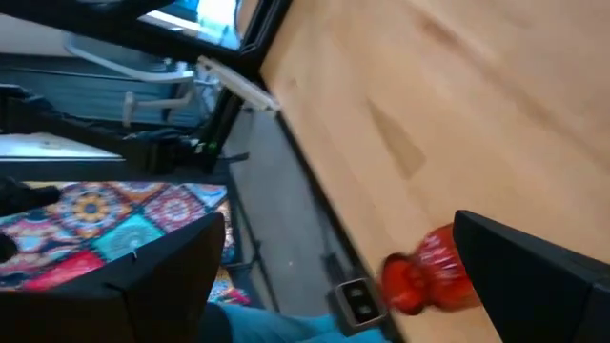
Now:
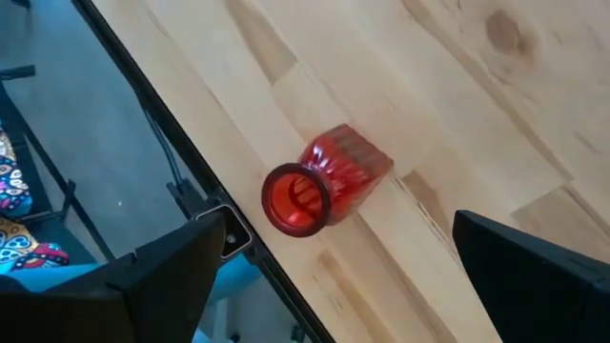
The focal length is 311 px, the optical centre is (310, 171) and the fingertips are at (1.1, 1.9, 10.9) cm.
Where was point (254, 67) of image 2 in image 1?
[392, 163]
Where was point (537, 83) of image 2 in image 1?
out of view
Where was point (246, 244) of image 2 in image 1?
[377, 318]
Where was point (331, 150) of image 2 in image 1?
[448, 241]
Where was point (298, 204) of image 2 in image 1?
[411, 287]
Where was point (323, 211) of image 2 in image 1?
[427, 296]
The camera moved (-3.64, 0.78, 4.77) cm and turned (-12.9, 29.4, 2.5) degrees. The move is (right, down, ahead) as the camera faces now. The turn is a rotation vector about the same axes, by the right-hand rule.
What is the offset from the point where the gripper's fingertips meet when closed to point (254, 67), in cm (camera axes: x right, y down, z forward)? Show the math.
Same point in image 1: (392, 163)
Lens distortion: small
Without the rotation = (392, 163) rotated by (12.9, -29.4, -2.5) degrees = (226, 90)
Disparity in x = 226 − 254 = -28 px
Pixels from centre = 226 − 310 = -84 px
Depth = (focal length × move right − pixels from centre × move ahead) / disparity = (311 × (-3.64) − (-84) × 4.77) / (-28) = (-1132.04 − (-400.68)) / (-28) = -731.36 / (-28) = 26.1 cm
Right of the camera ≈ -4.8 cm
Down from the camera ≈ -8.8 cm
Offset = (right, down, depth) − fingertips = (-4.8, -8.8, 26.1) − (1.1, 1.9, 10.9) = (-5.9, -10.7, 15.2) cm
Between the fingers? no
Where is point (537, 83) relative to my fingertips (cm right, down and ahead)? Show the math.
Same point in image 1: out of view, so can't triangulate
Depth ≈ 19.7 cm
Right of the camera ≈ 14.5 cm
Down from the camera ≈ -5.7 cm
Offset = (right, down, depth) − fingertips = (14.5, -5.7, 19.7) − (1.1, 1.9, 10.9) = (13.4, -7.6, 8.8) cm
Between the fingers? no
